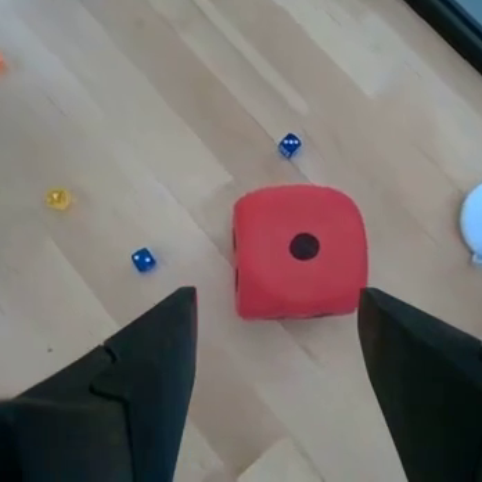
**Trimming the image from the top edge downward, which of the small blue die at (288, 147) or the red die at (297, 234) stays visible longer?**
the red die

**If the gripper ignored the item closer to the image's bottom edge, which of the small blue die at (288, 147) or the red die at (297, 234) would it pick?**
the small blue die

